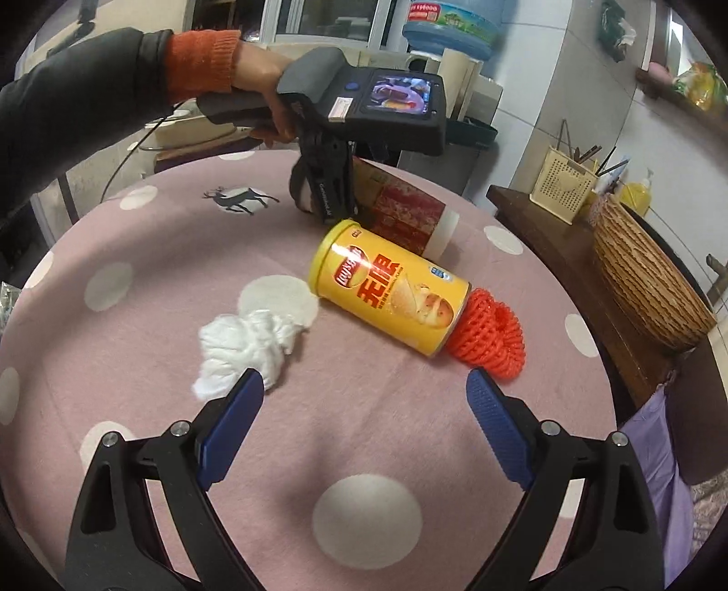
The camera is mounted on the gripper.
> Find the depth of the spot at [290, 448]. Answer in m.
0.159m.
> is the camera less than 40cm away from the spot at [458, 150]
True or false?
false
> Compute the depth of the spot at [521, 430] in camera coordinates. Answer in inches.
About 2.7in from the camera.
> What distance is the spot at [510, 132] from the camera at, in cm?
It's roughly 56.2cm from the lens.
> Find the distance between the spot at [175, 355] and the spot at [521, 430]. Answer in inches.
It comes to 8.9in.
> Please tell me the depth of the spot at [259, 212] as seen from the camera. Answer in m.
The camera is 0.321m from the spot at [259, 212].
